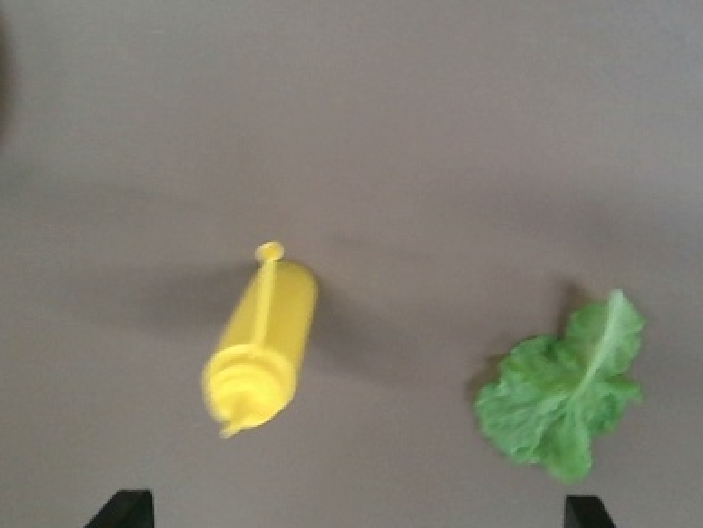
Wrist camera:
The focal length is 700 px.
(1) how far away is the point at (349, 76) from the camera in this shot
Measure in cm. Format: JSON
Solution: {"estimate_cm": 46.2}
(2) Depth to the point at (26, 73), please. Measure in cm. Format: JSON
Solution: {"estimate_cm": 47.3}
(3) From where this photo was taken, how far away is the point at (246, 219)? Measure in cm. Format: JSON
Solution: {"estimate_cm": 50.1}
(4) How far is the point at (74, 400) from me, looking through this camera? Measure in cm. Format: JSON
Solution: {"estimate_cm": 55.8}
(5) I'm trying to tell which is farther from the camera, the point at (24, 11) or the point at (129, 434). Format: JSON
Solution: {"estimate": "point at (129, 434)"}
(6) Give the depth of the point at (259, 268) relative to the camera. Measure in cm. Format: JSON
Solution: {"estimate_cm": 51.3}
